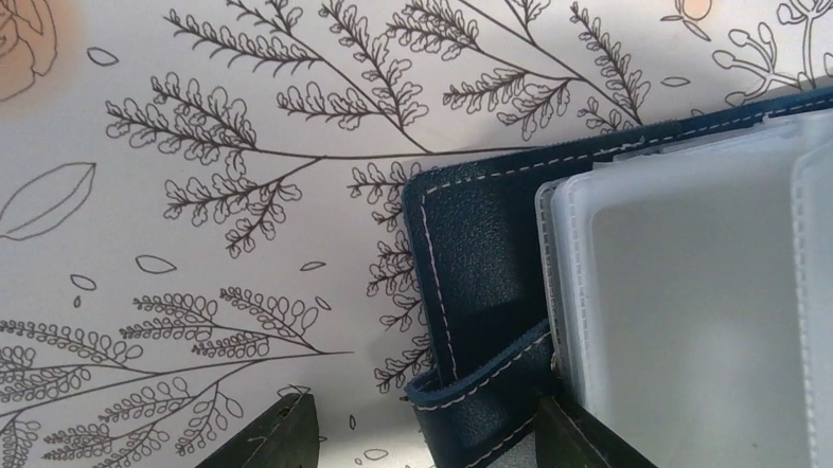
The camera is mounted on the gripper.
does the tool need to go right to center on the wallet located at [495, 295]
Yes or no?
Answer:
Yes
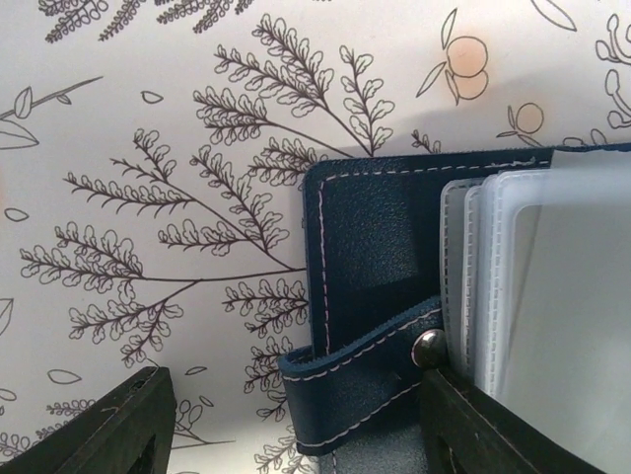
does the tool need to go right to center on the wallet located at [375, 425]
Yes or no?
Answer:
Yes
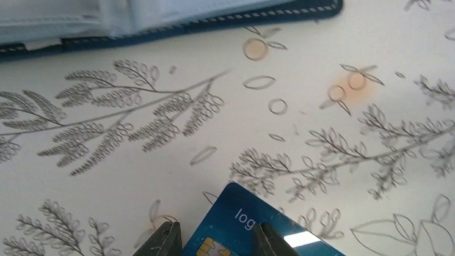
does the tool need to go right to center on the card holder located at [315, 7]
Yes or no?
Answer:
Yes
